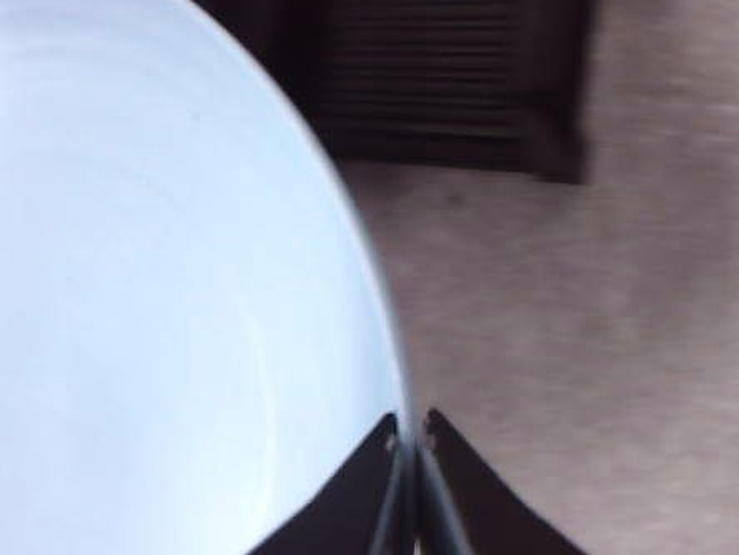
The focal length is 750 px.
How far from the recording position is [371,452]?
112 millimetres

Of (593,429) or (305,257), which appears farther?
(593,429)

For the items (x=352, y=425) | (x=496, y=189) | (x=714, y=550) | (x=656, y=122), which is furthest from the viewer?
(x=496, y=189)

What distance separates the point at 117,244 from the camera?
166mm

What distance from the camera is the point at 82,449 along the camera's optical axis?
0.17m

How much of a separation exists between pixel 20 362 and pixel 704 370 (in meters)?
0.20

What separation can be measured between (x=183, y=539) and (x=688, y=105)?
204 mm

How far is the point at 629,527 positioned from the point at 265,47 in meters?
0.21

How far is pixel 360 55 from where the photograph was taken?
29.8 centimetres

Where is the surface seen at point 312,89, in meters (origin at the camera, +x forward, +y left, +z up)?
(0.303, 0.023, 0.075)

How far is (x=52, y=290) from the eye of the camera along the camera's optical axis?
17.3 centimetres

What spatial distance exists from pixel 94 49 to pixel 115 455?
0.09m

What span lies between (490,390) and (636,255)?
69 mm

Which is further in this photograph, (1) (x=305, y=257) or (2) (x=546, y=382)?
(2) (x=546, y=382)

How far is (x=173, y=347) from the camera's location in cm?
16.3

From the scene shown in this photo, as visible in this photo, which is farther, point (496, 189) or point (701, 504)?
point (496, 189)

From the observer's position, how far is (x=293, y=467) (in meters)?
0.15

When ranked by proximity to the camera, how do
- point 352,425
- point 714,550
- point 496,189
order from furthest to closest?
point 496,189, point 714,550, point 352,425

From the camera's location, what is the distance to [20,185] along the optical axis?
0.17 meters

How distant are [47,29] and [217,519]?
0.360ft

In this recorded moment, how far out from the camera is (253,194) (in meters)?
0.15

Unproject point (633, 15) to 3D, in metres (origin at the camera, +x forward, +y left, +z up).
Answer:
(0.259, -0.092, 0.091)

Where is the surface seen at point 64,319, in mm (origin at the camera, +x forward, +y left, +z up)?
(173, 68, -9)
